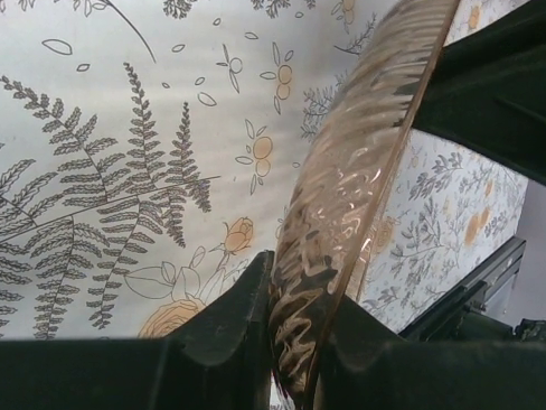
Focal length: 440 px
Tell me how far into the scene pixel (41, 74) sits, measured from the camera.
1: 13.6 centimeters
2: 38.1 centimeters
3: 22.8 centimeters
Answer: 1: 13.6 centimeters
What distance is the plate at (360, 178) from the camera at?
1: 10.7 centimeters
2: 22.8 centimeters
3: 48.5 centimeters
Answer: 1: 10.7 centimeters
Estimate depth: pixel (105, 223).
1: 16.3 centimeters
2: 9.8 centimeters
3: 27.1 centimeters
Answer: 1: 16.3 centimeters
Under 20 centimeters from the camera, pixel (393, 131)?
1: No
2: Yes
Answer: 2: Yes
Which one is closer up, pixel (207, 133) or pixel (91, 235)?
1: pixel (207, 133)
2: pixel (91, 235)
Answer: 2: pixel (91, 235)
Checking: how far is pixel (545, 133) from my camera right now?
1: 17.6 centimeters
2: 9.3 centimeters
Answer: 1: 17.6 centimeters
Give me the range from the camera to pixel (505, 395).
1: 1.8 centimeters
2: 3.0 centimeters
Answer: 2: 3.0 centimeters
